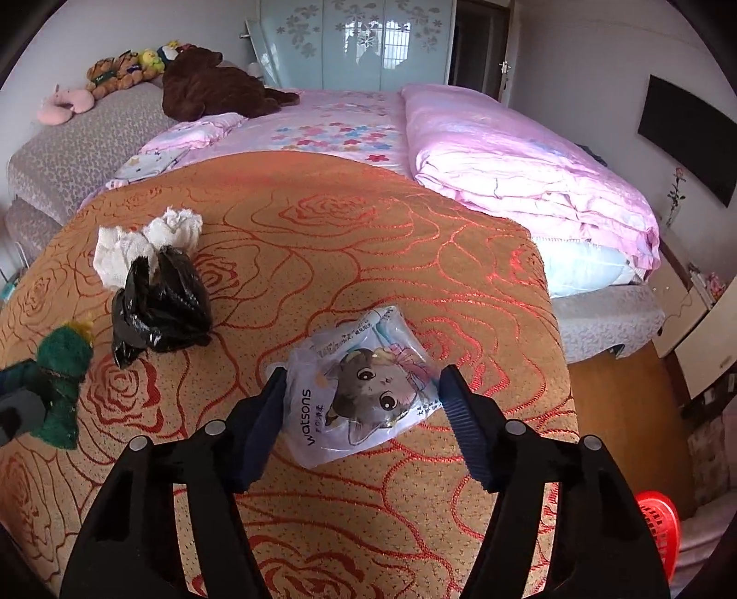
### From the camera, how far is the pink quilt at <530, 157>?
~19.6 inches

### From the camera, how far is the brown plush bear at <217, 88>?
~36.8 inches

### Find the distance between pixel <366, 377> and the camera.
~4.4 inches

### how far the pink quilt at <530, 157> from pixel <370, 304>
~23.4 inches

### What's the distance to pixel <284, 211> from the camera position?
~9.1 inches

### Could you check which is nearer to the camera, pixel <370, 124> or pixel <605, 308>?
pixel <605, 308>

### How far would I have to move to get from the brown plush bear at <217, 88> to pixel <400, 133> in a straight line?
~38.1 inches

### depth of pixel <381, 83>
~102.8 inches

